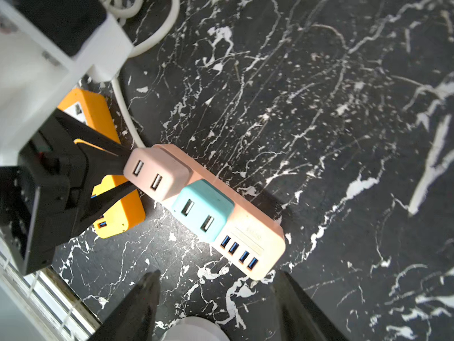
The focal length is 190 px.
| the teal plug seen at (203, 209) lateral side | left |
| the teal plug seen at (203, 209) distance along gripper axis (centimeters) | 5.7 |
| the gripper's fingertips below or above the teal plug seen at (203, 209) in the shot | below |
